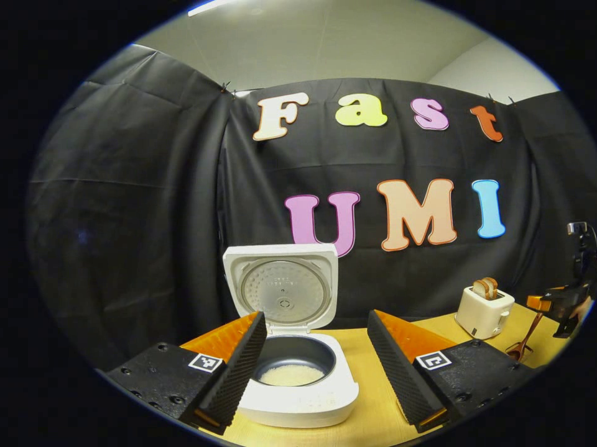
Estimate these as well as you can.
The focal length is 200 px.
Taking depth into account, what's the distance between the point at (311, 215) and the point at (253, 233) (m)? 0.268 m
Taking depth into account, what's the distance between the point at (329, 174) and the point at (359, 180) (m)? 0.120 m
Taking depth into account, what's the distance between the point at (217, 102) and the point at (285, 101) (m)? 0.379 m
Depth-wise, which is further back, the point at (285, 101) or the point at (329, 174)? The point at (285, 101)
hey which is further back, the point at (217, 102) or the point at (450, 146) The point at (217, 102)
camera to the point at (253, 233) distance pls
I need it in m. 0.828 m
